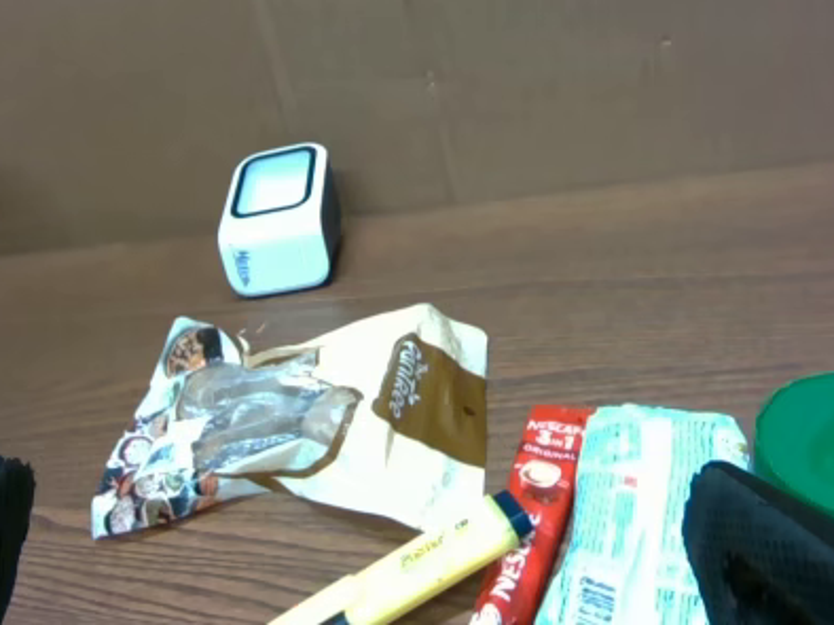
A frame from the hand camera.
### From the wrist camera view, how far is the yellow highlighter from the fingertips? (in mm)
I estimate 206 mm.

